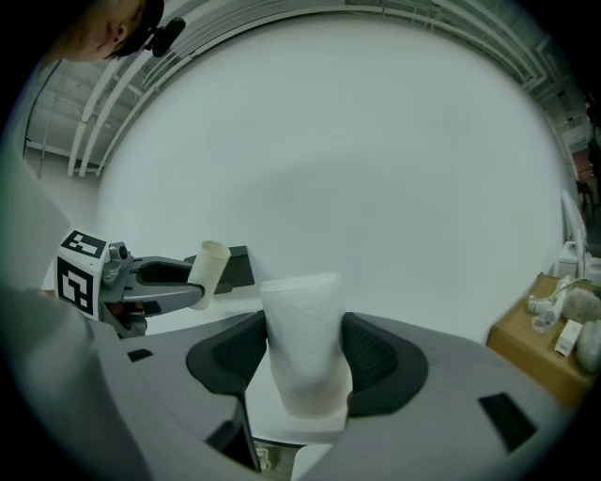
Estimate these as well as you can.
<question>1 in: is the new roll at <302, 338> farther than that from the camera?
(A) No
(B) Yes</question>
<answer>(B) Yes</answer>
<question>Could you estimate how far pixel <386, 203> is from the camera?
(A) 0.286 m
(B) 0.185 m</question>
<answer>(A) 0.286 m</answer>
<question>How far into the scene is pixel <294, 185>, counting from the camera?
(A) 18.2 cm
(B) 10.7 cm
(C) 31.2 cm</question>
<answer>(C) 31.2 cm</answer>
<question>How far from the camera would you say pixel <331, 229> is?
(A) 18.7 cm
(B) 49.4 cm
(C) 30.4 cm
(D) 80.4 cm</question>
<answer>(C) 30.4 cm</answer>
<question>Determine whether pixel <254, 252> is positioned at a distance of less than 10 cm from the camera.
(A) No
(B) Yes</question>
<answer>(A) No</answer>
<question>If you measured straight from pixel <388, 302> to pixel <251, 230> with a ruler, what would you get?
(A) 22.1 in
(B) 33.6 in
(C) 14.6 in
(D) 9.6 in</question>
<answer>(C) 14.6 in</answer>
